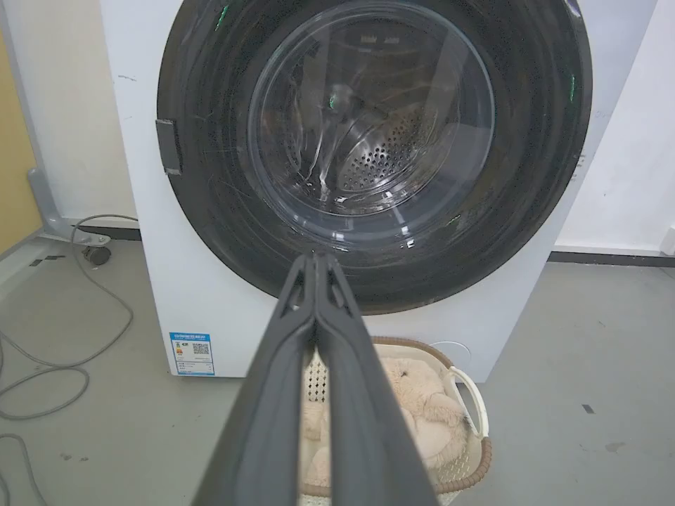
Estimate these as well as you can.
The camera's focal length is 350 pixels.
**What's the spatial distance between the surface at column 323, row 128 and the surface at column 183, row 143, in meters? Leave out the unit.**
0.184

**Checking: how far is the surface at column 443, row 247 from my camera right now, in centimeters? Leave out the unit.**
49.6

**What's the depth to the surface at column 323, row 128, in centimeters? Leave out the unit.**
46.6

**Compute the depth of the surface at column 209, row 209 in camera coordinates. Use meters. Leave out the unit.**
0.431

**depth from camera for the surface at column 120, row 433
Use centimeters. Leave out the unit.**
56.5

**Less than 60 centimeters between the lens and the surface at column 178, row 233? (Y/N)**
Y

